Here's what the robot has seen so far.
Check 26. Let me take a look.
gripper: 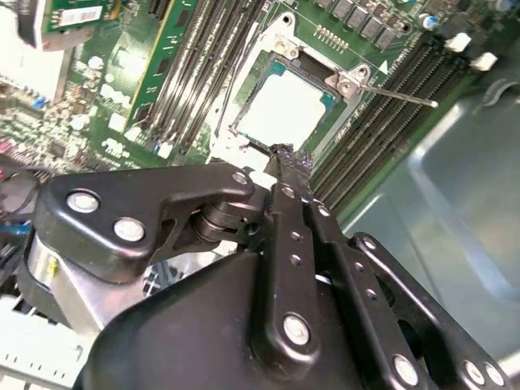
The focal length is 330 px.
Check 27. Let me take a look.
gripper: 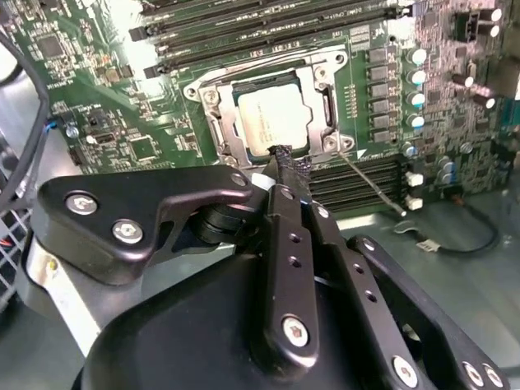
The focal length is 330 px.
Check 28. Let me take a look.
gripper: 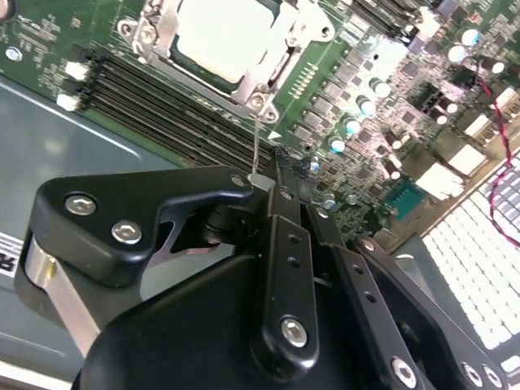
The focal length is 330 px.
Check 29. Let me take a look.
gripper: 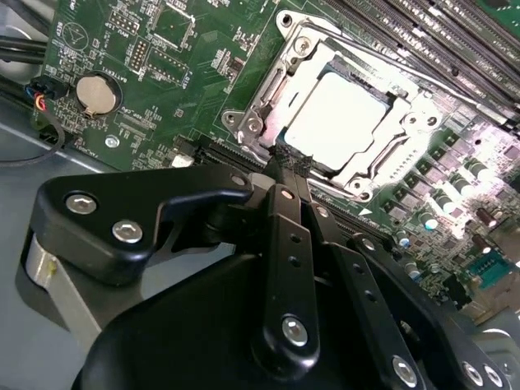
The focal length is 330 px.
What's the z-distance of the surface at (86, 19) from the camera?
15.4 cm from the camera.
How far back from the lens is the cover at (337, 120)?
Maybe 16.8 cm.
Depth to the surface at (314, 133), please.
Close to 17.3 cm.
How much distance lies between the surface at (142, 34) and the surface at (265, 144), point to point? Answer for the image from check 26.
~10.2 cm
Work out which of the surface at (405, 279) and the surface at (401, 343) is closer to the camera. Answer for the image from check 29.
Going with the surface at (401, 343).
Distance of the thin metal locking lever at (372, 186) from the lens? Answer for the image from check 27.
Maybe 23.3 cm.
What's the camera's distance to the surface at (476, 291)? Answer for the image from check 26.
About 14.1 cm from the camera.
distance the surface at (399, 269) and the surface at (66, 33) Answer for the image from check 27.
Roughly 21.6 cm.
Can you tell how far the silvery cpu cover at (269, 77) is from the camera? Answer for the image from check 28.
18.5 cm.
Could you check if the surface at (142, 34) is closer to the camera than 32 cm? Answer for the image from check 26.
yes
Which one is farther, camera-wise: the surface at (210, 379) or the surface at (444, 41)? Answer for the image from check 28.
That would be the surface at (444, 41).
